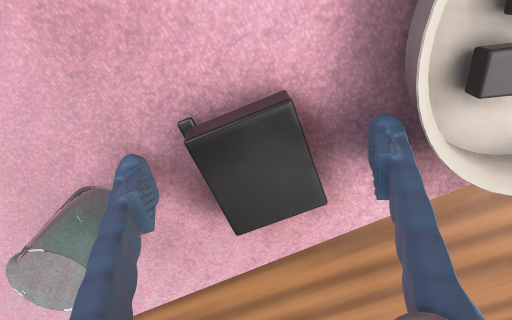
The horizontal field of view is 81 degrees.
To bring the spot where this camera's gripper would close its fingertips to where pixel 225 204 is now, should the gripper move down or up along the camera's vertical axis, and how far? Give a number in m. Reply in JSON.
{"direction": "down", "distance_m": 0.027}

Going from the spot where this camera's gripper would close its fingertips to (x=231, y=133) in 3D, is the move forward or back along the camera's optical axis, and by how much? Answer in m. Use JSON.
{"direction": "back", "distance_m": 0.023}

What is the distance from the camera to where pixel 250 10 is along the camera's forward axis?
0.482 ft

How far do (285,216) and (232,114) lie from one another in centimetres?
6.8

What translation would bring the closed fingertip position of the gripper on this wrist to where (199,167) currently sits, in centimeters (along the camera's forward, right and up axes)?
(-1.5, -3.1, -0.5)

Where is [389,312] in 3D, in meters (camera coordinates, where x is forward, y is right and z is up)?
(0.274, 0.121, -0.139)

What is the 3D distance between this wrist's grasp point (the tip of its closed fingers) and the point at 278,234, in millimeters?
69

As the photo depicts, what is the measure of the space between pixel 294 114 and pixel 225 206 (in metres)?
0.066

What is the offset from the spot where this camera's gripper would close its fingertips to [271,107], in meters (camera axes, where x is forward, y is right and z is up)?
(-0.027, 0.007, 0.025)

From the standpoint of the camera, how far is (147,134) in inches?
7.03

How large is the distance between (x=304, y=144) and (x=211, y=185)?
5.6 centimetres

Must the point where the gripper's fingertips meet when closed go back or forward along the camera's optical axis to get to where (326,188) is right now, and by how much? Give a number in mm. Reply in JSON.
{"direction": "forward", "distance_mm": 20}

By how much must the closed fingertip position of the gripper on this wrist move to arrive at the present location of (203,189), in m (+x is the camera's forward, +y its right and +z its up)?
(0.021, -0.035, -0.021)

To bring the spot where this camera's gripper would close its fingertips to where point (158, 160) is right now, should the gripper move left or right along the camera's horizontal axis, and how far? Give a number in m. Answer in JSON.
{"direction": "left", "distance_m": 0.061}

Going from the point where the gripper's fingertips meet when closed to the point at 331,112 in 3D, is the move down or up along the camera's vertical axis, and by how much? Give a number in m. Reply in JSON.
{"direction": "up", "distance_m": 0.026}

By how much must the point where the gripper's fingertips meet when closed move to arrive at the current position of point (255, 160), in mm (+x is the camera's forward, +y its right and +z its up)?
(-15, -1, -2)

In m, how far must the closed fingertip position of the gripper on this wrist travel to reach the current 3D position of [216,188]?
0.030

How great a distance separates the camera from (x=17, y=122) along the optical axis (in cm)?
17.5

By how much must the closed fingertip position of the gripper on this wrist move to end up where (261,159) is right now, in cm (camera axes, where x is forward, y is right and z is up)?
(-1.5, 0.2, -0.1)

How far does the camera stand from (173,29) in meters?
0.151
